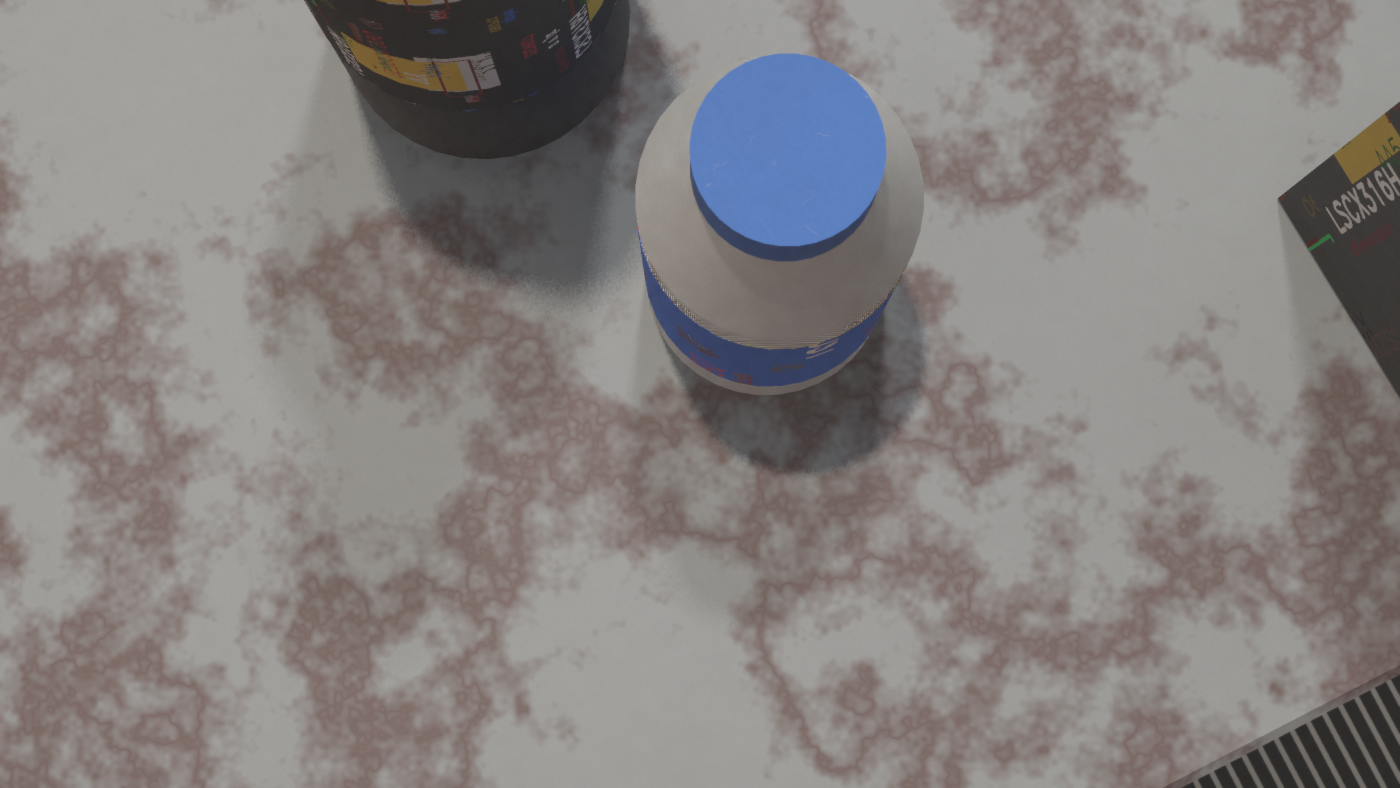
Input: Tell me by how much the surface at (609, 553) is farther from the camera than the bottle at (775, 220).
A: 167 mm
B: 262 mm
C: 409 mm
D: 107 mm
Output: D
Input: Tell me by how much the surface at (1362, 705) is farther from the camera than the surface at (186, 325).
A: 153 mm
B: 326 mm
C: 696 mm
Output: C
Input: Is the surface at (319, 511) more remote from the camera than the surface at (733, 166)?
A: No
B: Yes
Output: B
